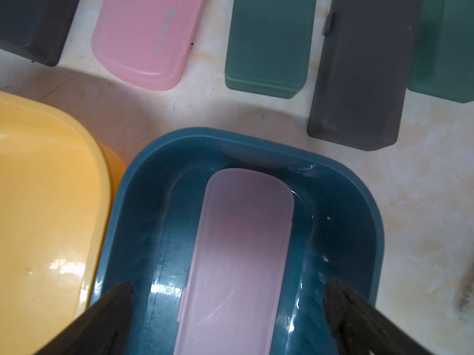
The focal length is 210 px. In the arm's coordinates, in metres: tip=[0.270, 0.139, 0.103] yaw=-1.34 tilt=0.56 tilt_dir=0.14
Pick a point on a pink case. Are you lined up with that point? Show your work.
Pink case: at (242, 242)
Where the gripper would land: (226, 258)
Error right in the picture ≈ 0.013 m
Error up in the picture ≈ 0.012 m
Picture right, in the arm's axes = (cos(yaw), sin(yaw)) = (cos(-1.34), sin(-1.34)) = (0.229, -0.973)
Picture up, in the arm's axes = (-sin(yaw), cos(yaw)) = (0.973, 0.229)
Move = error right × picture right + error up × picture up = 0.013 × (0.229, -0.973) + 0.012 × (0.973, 0.229) = (0.015, -0.010) m
Goal = tip + move = (0.270, 0.139) + (0.015, -0.010) = (0.285, 0.129) m
Distance to move = √(0.015² + (-0.010)²) = 0.018 m
Lined up (within 0.02 m)? 0.018 < 0.02, so yes
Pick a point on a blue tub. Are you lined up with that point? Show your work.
Blue tub: at (354, 197)
Where the gripper would land: (226, 258)
Error right in the picture ≈ 0.084 m
Error up in the picture ≈ 0.046 m
Picture right, in the arm's axes = (cos(yaw), sin(yaw)) = (cos(-1.34), sin(-1.34)) = (0.229, -0.973)
Picture up, in the arm's axes = (-sin(yaw), cos(yaw)) = (0.973, 0.229)
Move = error right × picture right + error up × picture up = 0.084 × (0.229, -0.973) + 0.046 × (0.973, 0.229) = (0.064, -0.071) m
Goal = tip + move = (0.270, 0.139) + (0.064, -0.071) = (0.334, 0.068) m
Distance to move = √(0.064² + (-0.071)²) = 0.096 m
Lined up (within 0.02 m)? 0.096 ≥ 0.02, so no
